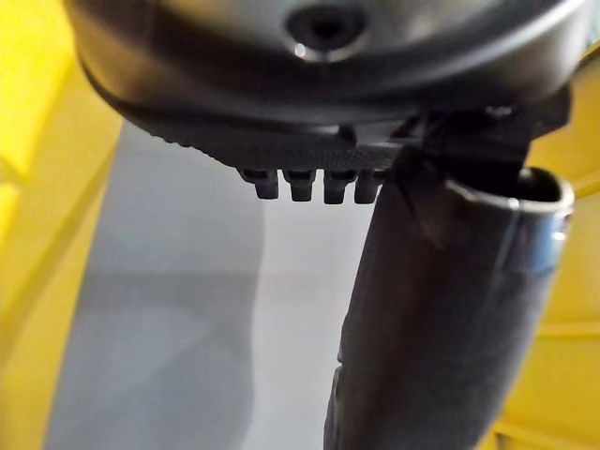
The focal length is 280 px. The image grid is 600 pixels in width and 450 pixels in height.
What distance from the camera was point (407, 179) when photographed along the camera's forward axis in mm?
53

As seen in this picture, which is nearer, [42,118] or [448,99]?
[448,99]

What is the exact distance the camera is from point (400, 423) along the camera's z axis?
62 millimetres

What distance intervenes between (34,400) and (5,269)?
148 millimetres

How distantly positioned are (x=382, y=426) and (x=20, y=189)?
1.094ft

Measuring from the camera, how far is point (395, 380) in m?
0.060

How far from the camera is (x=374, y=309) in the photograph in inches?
2.43

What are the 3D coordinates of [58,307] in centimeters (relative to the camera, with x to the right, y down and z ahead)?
(-29.2, 7.7, 32.0)

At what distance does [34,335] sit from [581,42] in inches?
16.20

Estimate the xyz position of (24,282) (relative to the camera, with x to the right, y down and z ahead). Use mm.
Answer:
(-266, 39, 255)

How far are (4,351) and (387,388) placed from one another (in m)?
0.326

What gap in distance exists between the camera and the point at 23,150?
24.1cm

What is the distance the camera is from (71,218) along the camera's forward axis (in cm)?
34.1

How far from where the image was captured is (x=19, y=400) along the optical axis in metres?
0.248

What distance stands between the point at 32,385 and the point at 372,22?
406 millimetres

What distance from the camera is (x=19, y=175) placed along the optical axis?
0.778 feet

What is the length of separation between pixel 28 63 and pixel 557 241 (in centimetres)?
37.4

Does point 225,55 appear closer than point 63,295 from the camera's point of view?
Yes

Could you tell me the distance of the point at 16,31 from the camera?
21.0 centimetres

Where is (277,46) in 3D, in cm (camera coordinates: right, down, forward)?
(-0.5, -2.9, 4.2)

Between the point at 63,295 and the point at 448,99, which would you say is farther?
the point at 63,295
